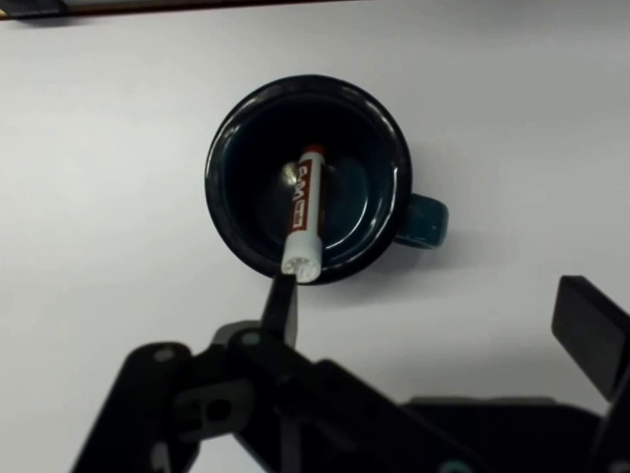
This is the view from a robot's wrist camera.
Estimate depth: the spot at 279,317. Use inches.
It's roughly 5.0 inches from the lens.
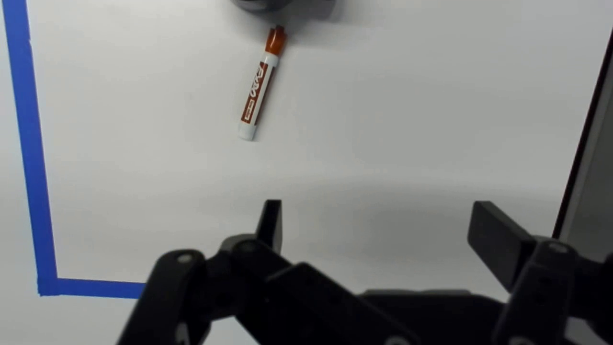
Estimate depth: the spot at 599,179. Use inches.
It's roughly 16.0 inches from the lens.
